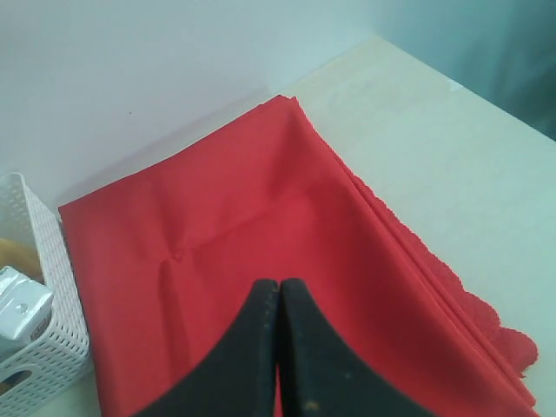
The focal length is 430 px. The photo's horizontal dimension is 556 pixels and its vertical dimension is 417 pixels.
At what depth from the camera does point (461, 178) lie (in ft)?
1.38

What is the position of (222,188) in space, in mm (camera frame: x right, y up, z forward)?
(-58, 3, 466)

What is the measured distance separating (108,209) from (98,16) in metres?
0.20

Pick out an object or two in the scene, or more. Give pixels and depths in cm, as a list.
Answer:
- red cloth [261, 235]: 42.4 cm
- white lattice basket [66, 311]: 36.9 cm

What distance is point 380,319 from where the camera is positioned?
344 mm

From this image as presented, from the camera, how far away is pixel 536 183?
1.304 ft

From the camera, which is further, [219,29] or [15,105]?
[219,29]

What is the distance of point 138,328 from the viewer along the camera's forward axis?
39.0cm

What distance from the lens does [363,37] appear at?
587 millimetres

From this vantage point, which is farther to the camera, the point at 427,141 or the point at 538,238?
the point at 427,141

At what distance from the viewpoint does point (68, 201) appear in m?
0.52

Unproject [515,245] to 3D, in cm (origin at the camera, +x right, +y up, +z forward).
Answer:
(20.3, -4.6, 36.7)

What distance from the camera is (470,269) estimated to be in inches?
14.31

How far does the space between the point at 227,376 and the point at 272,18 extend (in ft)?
1.59

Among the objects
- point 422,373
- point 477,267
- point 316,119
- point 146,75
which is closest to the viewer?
point 422,373

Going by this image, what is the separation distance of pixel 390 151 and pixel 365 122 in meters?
0.05

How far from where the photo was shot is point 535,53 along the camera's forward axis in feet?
2.74

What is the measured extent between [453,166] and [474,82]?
0.45 m
